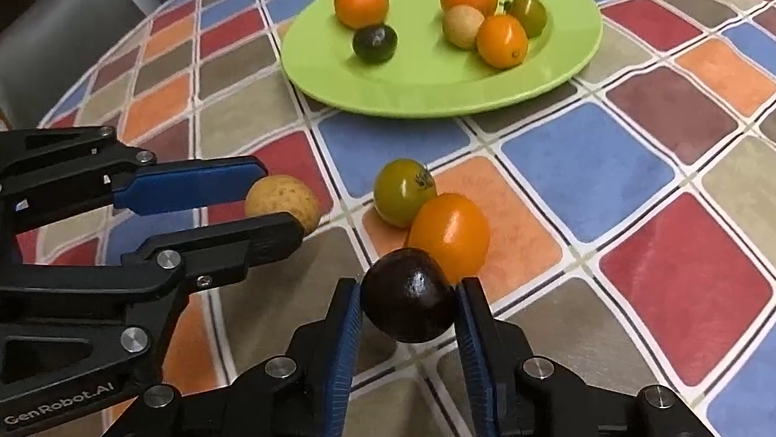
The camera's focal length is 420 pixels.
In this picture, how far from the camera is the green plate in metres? 0.219
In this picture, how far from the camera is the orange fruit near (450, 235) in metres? 0.143
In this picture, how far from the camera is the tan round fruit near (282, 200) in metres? 0.138
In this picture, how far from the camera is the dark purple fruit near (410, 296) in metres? 0.109
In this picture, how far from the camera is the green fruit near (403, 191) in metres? 0.167
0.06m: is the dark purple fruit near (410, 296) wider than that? Nope.
